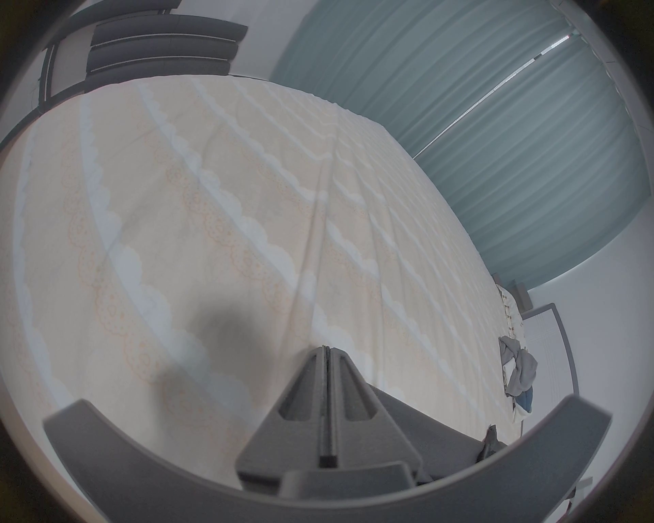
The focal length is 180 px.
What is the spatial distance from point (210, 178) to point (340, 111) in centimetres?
55.4

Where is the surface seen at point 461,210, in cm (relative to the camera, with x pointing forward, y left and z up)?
(118.6, -110.5, 41.7)

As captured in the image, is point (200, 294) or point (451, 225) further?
point (451, 225)

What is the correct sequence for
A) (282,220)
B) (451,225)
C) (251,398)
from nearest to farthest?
(251,398) → (282,220) → (451,225)

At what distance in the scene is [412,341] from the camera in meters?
0.166

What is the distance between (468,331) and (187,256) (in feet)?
1.430

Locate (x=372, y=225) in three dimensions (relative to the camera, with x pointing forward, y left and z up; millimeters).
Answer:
(213, -58, 45)

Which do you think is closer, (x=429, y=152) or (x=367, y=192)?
(x=367, y=192)

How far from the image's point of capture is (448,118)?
2.900 ft

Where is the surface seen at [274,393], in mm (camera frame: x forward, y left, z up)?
(80, 28, -72)

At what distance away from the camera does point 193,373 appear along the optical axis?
0.063 meters

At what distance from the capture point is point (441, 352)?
7.53 inches

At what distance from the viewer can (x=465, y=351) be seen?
0.779ft

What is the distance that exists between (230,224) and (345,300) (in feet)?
0.336

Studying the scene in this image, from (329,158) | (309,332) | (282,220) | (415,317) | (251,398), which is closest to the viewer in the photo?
(251,398)

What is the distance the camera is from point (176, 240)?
8.4cm

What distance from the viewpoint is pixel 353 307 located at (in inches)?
5.50

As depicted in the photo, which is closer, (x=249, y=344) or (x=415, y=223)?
(x=249, y=344)

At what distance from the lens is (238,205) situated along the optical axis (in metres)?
0.121

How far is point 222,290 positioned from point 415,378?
0.186 meters

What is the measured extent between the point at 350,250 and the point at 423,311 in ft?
0.425

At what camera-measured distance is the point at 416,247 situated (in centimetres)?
26.9

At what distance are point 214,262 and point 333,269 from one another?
3.52 inches
